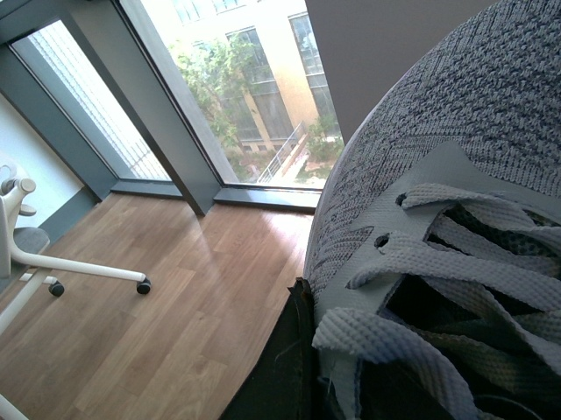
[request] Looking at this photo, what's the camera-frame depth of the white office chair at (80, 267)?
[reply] 1122 millimeters
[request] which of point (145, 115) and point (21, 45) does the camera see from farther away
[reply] point (21, 45)
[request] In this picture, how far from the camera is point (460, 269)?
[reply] 74 millimeters
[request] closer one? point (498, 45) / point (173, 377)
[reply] point (498, 45)
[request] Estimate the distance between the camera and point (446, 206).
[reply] 84 millimeters
